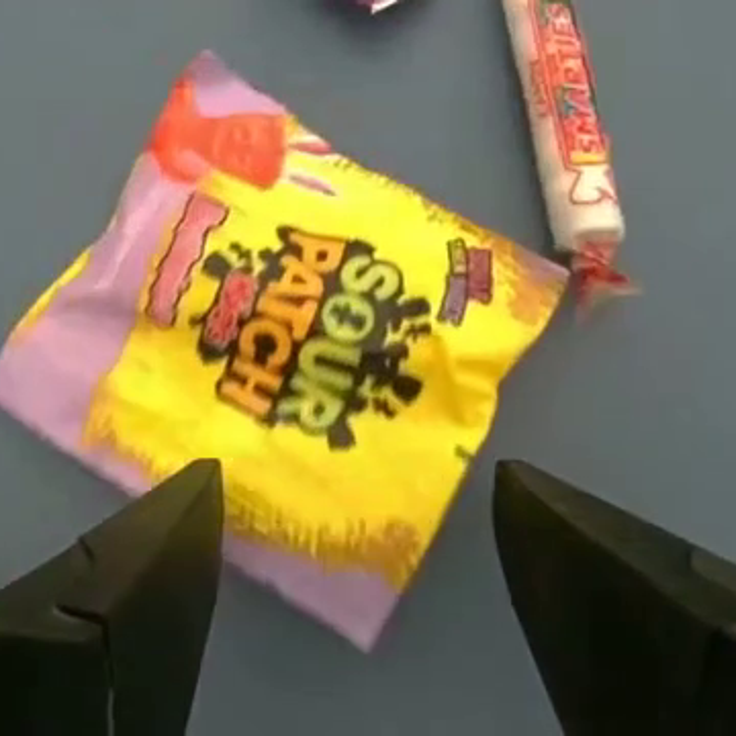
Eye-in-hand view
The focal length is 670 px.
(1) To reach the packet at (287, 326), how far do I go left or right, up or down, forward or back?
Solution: Left 0.5 inches, then up 0.9 inches, then forward 0.6 inches.
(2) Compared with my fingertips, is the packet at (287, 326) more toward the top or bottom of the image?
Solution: Top.
